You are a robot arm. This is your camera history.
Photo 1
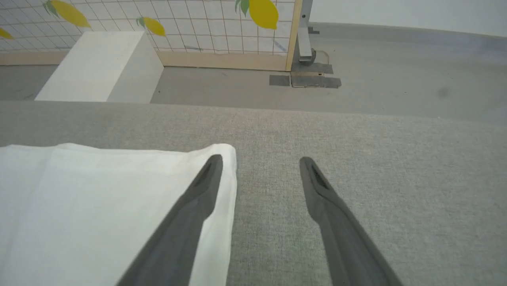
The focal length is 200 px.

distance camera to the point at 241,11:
20.8 inches.
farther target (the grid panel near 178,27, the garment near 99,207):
The grid panel.
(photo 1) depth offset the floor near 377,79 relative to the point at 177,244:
24.5 inches.
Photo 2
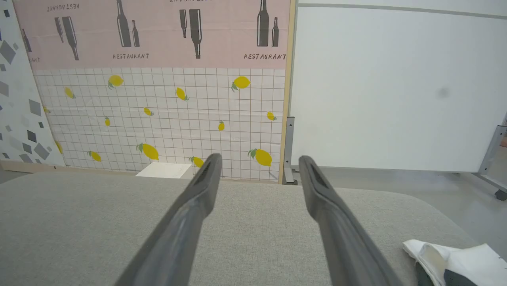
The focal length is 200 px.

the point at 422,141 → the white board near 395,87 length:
13.4 inches.
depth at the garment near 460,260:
8.9 inches.
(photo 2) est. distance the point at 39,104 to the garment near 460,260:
64.3 inches.
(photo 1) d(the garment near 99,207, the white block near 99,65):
23.2 inches.
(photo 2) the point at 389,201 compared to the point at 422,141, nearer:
The point at 389,201.
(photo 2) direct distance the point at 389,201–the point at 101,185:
25.9 inches.
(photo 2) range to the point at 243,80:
33.3 inches.
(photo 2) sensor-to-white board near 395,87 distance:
37.4 inches.
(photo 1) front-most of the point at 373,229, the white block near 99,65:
The point at 373,229.
